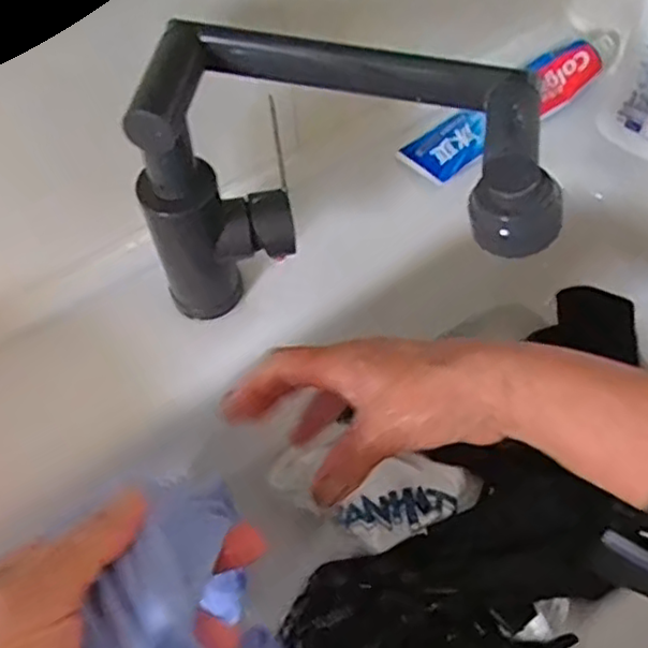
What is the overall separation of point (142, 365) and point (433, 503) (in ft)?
0.78

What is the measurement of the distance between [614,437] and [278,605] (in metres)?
0.27

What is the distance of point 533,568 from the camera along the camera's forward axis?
470 millimetres

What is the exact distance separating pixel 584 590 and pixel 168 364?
0.33 metres

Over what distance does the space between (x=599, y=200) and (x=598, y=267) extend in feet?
0.17

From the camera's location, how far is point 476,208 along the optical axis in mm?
369

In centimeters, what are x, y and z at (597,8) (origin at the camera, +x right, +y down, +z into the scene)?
(23.5, -27.2, 59.9)

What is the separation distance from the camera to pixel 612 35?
584 millimetres

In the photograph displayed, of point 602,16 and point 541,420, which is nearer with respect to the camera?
point 541,420

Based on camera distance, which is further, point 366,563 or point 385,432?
point 366,563

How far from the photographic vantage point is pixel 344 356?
351 mm

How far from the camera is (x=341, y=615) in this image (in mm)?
461

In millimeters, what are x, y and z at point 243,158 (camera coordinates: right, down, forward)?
(-60, -122, 513)

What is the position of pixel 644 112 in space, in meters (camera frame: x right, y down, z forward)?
(0.237, -0.157, 0.514)

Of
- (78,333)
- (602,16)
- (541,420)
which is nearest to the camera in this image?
(541,420)

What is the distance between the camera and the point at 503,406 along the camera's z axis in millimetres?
322

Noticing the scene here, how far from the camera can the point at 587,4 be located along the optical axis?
606mm

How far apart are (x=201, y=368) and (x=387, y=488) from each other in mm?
165

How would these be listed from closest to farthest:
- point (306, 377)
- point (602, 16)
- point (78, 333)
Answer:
1. point (306, 377)
2. point (78, 333)
3. point (602, 16)

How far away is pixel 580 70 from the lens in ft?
1.85

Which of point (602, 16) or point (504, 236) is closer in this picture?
point (504, 236)

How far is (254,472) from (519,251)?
0.26 m

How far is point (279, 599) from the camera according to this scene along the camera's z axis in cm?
47.2
